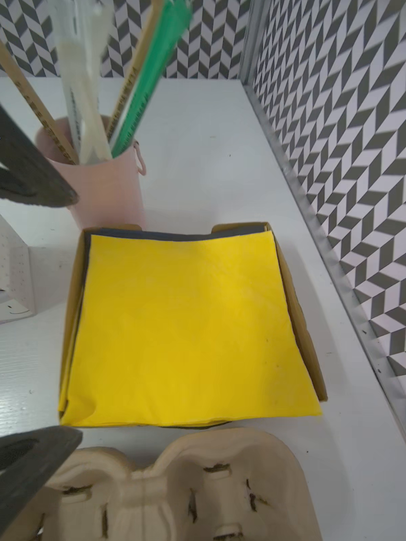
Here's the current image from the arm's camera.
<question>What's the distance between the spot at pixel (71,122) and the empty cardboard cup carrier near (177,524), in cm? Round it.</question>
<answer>about 37 cm</answer>
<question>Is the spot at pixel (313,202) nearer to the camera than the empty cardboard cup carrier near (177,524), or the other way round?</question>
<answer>the empty cardboard cup carrier near (177,524)</answer>
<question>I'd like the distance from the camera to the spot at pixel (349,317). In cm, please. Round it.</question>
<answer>about 30 cm</answer>
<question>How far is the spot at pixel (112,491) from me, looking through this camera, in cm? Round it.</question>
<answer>about 13 cm</answer>
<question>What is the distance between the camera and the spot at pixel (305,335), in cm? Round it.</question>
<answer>about 22 cm</answer>
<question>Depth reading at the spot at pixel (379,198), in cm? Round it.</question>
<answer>about 28 cm</answer>
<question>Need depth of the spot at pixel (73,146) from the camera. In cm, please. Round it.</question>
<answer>about 27 cm</answer>
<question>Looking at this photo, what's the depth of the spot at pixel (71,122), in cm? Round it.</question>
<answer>about 27 cm</answer>
